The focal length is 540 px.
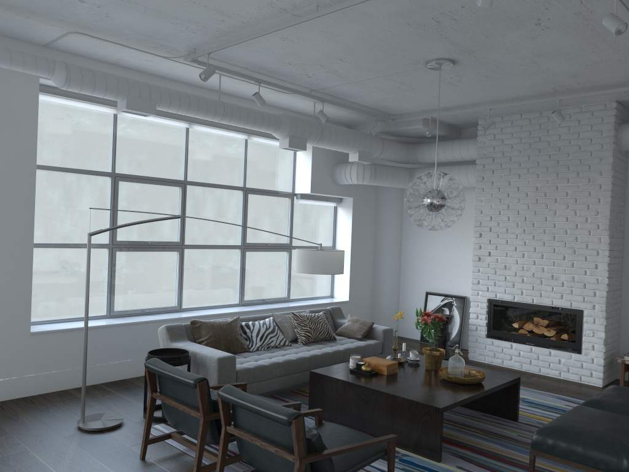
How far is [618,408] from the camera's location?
12.8ft

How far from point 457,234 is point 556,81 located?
9.98ft

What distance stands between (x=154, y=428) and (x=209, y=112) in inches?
120

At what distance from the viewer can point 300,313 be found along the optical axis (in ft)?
21.1

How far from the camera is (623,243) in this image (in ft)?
21.4

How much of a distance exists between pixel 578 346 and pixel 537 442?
3368mm

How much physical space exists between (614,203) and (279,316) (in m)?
4.01

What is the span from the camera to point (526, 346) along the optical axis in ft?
22.1

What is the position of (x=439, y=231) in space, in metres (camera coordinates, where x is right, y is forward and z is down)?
(1.90, 8.28, -0.07)

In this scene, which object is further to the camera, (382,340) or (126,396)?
(382,340)

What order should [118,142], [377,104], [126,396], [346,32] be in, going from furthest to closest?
[118,142] → [377,104] → [126,396] → [346,32]

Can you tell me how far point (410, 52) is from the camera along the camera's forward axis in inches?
188

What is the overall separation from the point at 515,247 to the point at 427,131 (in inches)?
72.4

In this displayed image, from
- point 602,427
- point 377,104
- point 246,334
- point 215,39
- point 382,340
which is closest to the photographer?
point 602,427

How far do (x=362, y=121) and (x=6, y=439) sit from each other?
18.9 ft

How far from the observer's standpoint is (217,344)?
5216 millimetres

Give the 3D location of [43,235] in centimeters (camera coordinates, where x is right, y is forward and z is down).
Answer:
(-874, 1755, -3)

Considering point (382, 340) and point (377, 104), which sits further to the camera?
point (377, 104)

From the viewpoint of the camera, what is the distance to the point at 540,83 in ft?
18.2

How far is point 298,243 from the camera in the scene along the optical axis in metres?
29.6

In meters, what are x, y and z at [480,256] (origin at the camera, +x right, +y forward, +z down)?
(2.19, 7.19, 0.27)

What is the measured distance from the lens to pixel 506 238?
6930mm

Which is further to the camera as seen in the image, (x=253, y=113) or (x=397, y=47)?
(x=253, y=113)
